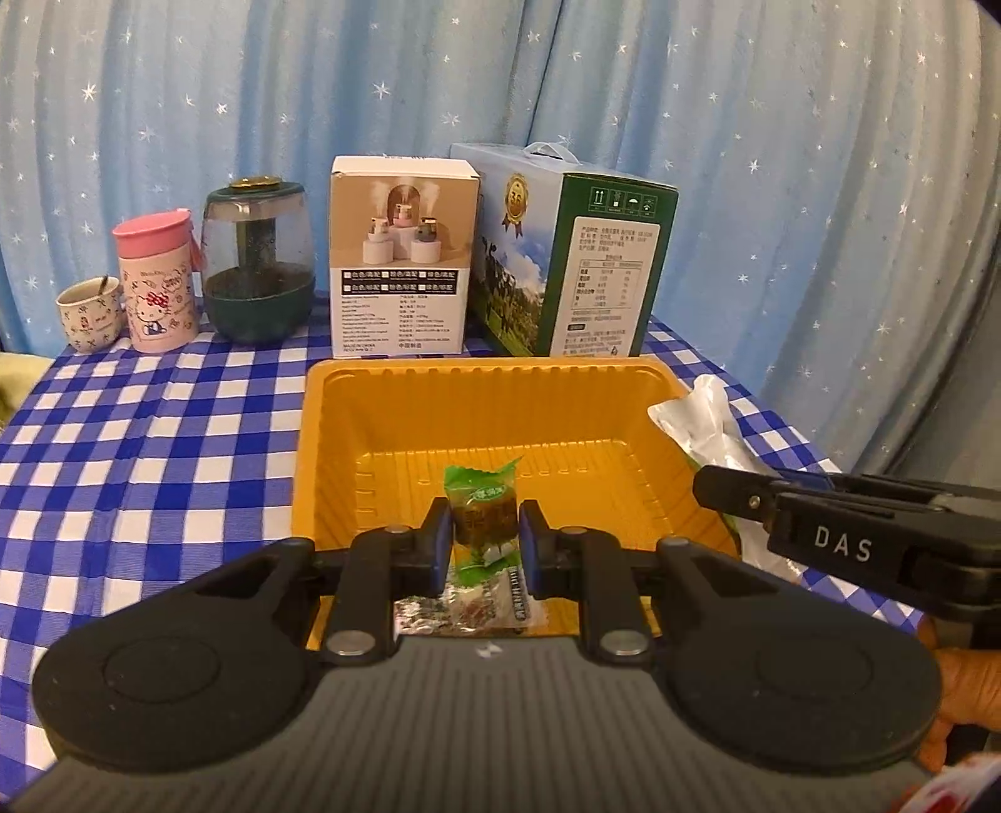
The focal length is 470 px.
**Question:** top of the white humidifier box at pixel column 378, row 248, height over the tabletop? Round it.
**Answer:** It reaches 13 centimetres.

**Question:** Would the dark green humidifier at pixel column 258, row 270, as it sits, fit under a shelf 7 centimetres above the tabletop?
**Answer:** No

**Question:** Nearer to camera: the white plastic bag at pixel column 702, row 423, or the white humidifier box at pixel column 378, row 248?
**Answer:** That would be the white plastic bag.

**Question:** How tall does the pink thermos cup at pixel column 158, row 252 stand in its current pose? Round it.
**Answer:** It stands 13 centimetres high.

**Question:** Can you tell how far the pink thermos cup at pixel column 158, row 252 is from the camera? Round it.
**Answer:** Estimated at 37 centimetres.

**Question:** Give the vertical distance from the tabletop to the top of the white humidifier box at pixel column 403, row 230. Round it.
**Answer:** It reaches 15 centimetres.

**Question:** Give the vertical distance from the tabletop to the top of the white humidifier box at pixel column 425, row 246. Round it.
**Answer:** It reaches 13 centimetres.

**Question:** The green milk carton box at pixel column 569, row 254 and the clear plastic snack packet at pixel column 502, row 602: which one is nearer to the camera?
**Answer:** The clear plastic snack packet is nearer the lens.

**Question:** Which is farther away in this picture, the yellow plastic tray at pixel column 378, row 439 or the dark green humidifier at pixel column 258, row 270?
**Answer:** It would be the dark green humidifier.

